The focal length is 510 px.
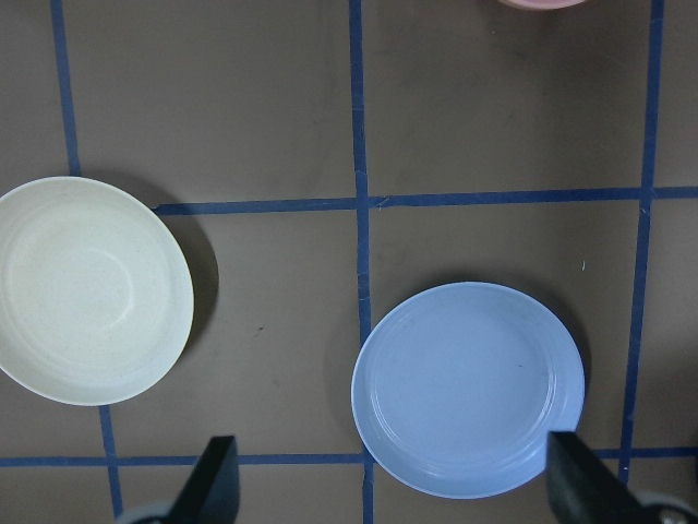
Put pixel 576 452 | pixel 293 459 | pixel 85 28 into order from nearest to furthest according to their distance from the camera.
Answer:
pixel 576 452 < pixel 85 28 < pixel 293 459

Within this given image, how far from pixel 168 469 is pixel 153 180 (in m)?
0.28

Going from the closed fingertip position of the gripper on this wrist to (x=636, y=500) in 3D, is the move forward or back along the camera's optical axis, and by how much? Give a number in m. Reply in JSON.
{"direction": "back", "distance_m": 0.046}

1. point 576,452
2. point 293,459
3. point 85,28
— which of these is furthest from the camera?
point 293,459

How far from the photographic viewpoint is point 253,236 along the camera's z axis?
445 mm

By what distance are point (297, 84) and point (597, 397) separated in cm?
38.4

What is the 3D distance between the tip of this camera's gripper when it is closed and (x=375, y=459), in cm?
31.8

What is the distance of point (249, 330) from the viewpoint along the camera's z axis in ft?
1.51

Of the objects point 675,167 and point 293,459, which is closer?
point 675,167

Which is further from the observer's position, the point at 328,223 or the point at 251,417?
the point at 251,417

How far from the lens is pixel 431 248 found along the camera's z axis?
1.452ft

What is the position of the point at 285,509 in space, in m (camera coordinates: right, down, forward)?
(-0.064, 0.240, 0.493)

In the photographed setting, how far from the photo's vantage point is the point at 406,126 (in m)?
0.42

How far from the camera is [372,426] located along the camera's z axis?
46.0cm

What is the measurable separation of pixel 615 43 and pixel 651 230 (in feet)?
0.52

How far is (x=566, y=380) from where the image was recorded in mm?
447

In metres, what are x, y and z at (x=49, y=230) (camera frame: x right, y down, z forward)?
(-0.263, -0.027, 0.441)

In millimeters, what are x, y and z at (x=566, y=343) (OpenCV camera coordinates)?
(185, 70, 436)

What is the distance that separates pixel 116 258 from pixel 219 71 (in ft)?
0.60

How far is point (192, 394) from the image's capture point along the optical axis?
47.3 cm

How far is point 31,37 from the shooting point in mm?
421

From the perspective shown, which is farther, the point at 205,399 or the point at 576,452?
the point at 205,399

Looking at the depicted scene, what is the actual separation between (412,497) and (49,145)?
0.46 meters

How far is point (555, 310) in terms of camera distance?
0.45m

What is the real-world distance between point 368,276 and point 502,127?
0.17m

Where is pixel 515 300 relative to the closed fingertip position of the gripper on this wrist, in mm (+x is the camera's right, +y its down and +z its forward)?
(128, -25, 272)

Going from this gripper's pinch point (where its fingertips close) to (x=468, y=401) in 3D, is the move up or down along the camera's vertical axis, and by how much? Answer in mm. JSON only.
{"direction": "down", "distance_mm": 69}
